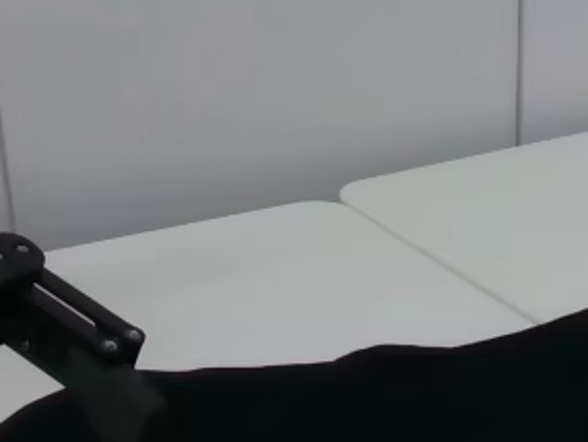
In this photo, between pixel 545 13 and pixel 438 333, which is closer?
pixel 438 333

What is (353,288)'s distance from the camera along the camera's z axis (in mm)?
719

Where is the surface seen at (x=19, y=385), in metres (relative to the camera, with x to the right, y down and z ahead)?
(-0.137, 0.082, 0.627)

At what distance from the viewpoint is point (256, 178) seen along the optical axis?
90.7 centimetres

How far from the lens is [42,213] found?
861mm

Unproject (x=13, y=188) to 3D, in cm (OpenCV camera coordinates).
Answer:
(-19.1, -2.2, 84.8)

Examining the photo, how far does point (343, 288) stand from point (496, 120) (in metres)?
0.299

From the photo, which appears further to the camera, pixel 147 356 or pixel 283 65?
pixel 283 65

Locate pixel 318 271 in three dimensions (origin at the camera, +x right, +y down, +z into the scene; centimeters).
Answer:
(1.5, 3.0, 74.4)

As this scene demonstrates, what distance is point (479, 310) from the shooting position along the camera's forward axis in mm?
682

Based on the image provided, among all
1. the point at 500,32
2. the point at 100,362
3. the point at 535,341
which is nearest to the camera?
the point at 100,362

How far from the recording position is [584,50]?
38.22 inches

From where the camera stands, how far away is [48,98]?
83.2 centimetres

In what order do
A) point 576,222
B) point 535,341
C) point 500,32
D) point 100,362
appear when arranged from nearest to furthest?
point 100,362 < point 535,341 < point 576,222 < point 500,32

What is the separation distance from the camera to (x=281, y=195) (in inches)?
36.09

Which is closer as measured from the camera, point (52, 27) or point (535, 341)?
point (535, 341)

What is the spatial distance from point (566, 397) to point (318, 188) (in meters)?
0.377

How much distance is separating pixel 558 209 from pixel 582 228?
35 millimetres

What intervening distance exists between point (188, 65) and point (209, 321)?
0.237 m

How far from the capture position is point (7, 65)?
81.5cm

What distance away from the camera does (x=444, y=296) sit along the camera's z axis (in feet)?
2.301

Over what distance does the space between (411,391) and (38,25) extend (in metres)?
0.376

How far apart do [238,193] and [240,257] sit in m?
0.142
